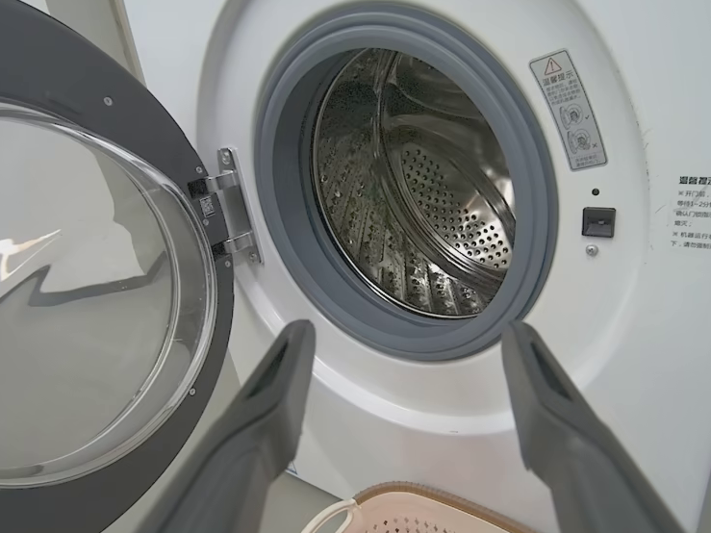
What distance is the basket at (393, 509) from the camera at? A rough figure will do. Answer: 53 cm.
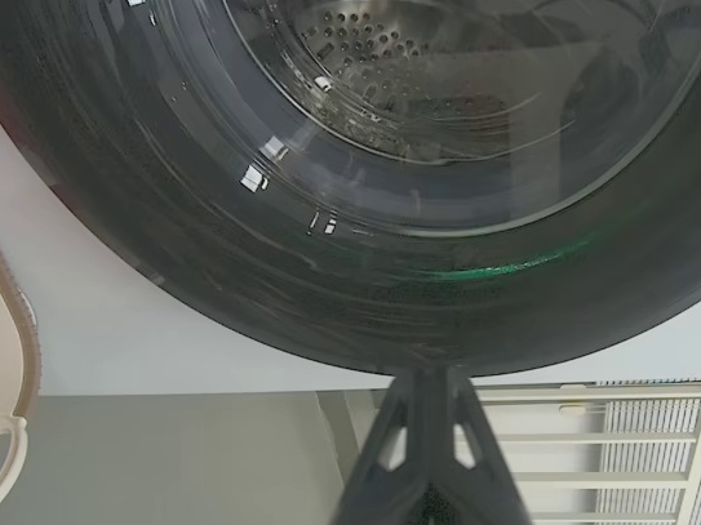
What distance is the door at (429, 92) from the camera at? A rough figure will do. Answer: 41 cm.
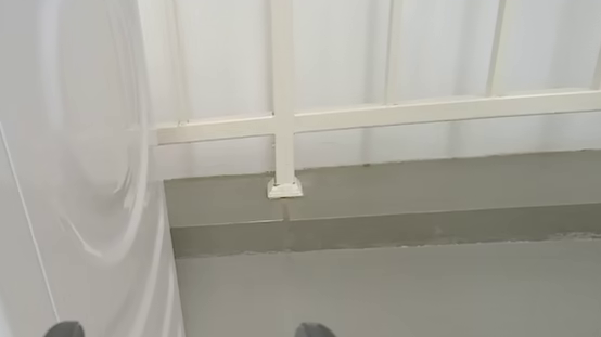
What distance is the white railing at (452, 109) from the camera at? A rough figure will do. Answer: 120 cm.
